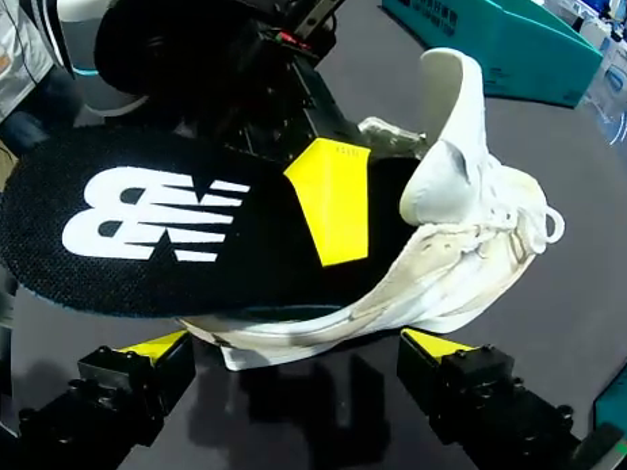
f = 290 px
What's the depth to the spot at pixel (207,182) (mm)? 79 mm, roughly.
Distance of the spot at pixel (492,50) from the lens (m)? Around 0.256 m.
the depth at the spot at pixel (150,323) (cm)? Roughly 19.5 cm.
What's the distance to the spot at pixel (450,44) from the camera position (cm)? I'd say 32.4 cm.
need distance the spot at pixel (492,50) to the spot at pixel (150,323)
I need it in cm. Straight line: 47.4 cm.
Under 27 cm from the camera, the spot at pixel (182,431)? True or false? true
